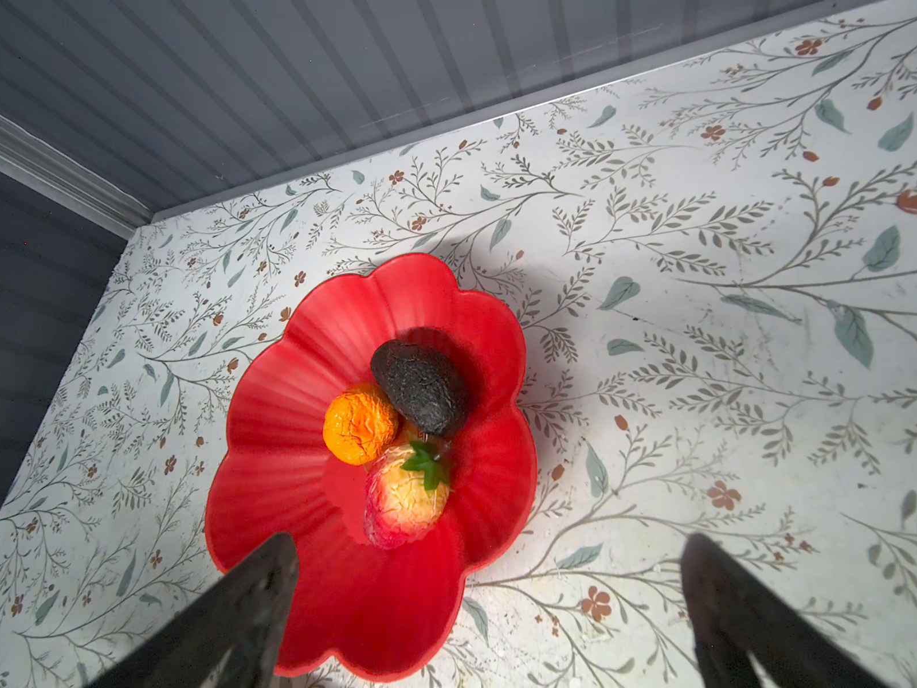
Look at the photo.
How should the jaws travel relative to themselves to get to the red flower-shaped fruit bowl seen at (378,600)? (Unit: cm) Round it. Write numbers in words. Left by seven centimetres, down by fifteen centimetres, forward by eight centimetres.
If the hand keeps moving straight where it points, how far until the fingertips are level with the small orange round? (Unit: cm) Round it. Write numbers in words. Sixteen centimetres.
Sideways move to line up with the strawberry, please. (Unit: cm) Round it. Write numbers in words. Left by five centimetres.
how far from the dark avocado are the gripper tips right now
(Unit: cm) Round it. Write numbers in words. Seventeen centimetres.
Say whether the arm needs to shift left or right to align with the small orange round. Left.
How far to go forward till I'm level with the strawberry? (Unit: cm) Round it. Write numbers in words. Eleven centimetres.
